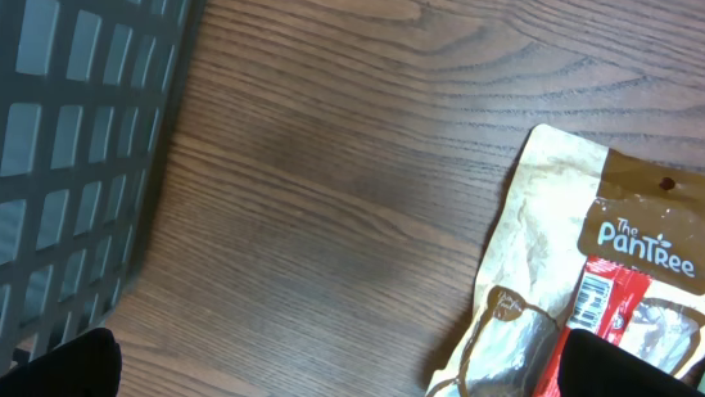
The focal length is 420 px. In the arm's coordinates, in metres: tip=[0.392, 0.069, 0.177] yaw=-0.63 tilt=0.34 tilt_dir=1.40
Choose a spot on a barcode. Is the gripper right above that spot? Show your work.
Barcode: pixel (595, 287)
Spot straight below the gripper: (374, 216)
Gap right in the image ≈ 0.123 m
Gap up in the image ≈ -0.029 m
Image right, in the arm's axes = (cos(yaw), sin(yaw)) = (cos(-0.63), sin(-0.63)) = (0.808, -0.589)
Image up, in the arm's axes = (-sin(yaw), cos(yaw)) = (0.589, 0.808)
Move = gap right × image right + gap up × image up = 0.123 × (0.808, -0.589) + (-0.029) × (0.589, 0.808) = (0.082, -0.096) m
New position = tip + move = (0.392, 0.069) + (0.082, -0.096) = (0.474, -0.027) m
Length of the move = √(0.082² + (-0.096)²) = 0.126 m
Lined up (within 0.02 m)? 0.126 ≥ 0.02, so no
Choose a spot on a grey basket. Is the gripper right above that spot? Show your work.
Grey basket: pixel (53, 48)
Spot straight below the gripper: (374, 216)
Gap right in the image ≈ -0.101 m
Gap up in the image ≈ 0.077 m
Image right, in the arm's axes = (cos(yaw), sin(yaw)) = (cos(-0.63), sin(-0.63)) = (0.808, -0.589)
Image up, in the arm's axes = (-sin(yaw), cos(yaw)) = (0.589, 0.808)
Move = gap right × image right + gap up × image up = -0.101 × (0.808, -0.589) + 0.077 × (0.589, 0.808) = (-0.036, 0.122) m
New position = tip + move = (0.392, 0.069) + (-0.036, 0.122) = (0.356, 0.191) m
Length of the move = √((-0.036)² + 0.122²) = 0.127 m
Lined up (within 0.02 m)? 0.127 ≥ 0.02, so no
